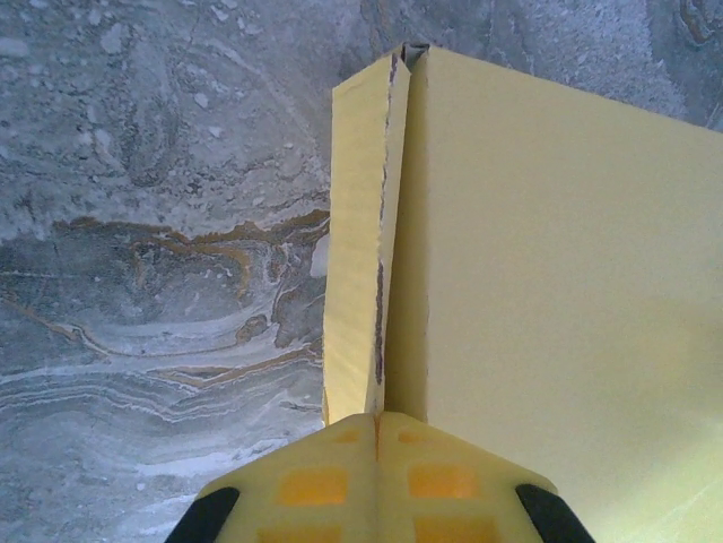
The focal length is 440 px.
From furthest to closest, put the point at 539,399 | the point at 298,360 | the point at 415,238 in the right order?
1. the point at 298,360
2. the point at 539,399
3. the point at 415,238

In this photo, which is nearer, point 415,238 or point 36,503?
point 415,238

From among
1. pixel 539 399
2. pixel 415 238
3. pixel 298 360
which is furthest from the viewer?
pixel 298 360

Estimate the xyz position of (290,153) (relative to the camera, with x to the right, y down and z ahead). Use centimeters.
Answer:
(-1.9, -2.9, 10.9)

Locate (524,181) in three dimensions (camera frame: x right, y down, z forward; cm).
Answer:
(3.7, -2.1, 10.3)

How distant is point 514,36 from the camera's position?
5.05 inches

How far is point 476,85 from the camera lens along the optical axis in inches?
3.71

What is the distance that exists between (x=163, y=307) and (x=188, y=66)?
2.19 inches

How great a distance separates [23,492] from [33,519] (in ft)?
0.034

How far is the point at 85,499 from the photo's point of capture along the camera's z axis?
119mm

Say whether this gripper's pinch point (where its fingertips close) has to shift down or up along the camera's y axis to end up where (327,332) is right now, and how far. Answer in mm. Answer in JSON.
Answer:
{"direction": "up", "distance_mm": 18}

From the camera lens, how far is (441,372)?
96 millimetres

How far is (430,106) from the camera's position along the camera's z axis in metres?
0.090

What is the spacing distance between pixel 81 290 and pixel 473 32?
0.118 metres

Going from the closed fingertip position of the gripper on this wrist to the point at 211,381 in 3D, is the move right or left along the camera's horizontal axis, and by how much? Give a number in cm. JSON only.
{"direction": "left", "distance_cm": 4.5}

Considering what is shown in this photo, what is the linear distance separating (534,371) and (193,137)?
0.319 feet

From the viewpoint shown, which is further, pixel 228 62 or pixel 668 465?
pixel 668 465

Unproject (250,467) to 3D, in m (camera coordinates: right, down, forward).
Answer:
(-0.018, 0.030, 0.068)

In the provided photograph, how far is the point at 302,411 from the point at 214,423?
0.095ft

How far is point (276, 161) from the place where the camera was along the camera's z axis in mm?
108

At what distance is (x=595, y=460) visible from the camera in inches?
5.00

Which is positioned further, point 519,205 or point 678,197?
point 678,197

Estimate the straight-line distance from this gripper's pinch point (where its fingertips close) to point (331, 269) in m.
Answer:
0.046

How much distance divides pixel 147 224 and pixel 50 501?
3.12 inches

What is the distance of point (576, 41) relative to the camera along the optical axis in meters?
0.142

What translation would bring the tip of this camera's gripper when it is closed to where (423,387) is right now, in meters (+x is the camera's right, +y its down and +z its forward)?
(0.011, -0.011, 0.001)

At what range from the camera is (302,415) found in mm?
148
